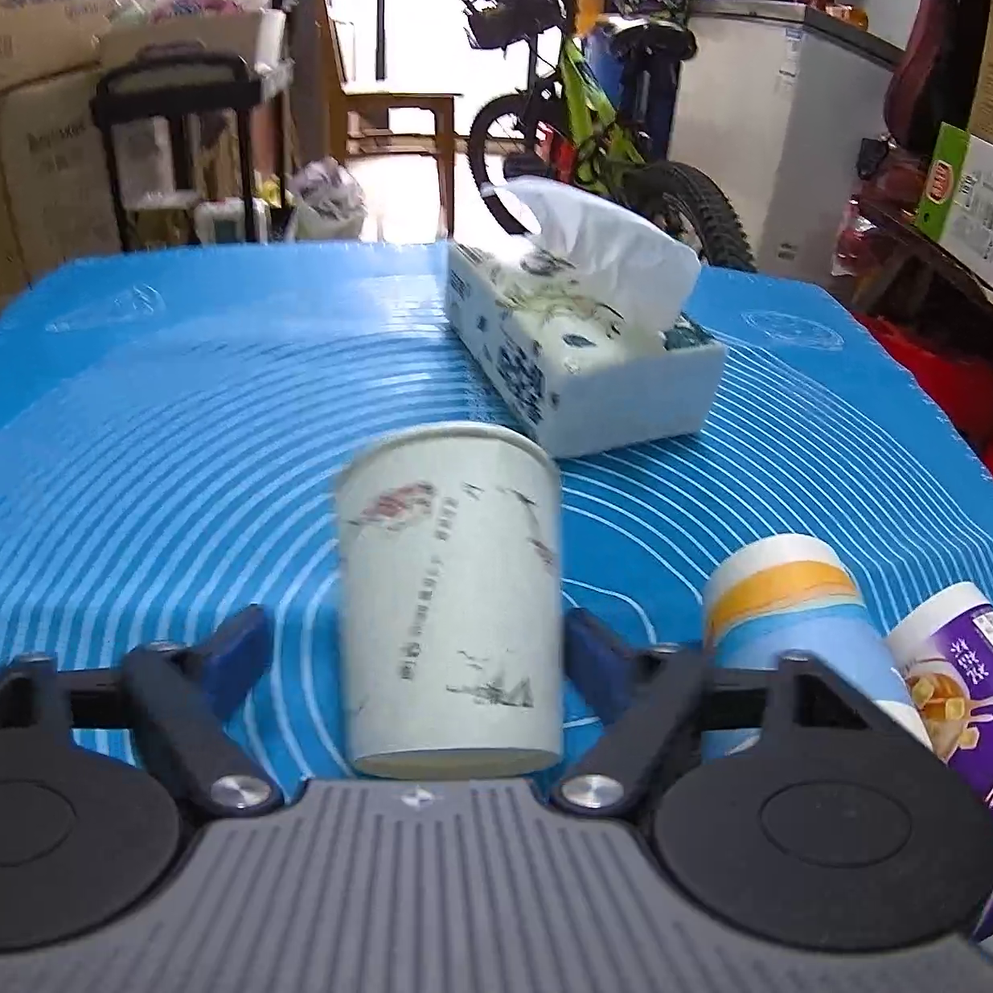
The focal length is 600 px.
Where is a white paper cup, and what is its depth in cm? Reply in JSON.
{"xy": [447, 511], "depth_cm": 14.2}
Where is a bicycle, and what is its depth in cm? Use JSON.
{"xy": [670, 192], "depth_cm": 62.6}
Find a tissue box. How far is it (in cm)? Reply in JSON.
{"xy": [585, 381], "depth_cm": 22.5}
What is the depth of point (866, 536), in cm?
22.1
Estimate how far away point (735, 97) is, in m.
1.090
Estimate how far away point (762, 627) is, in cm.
13.5
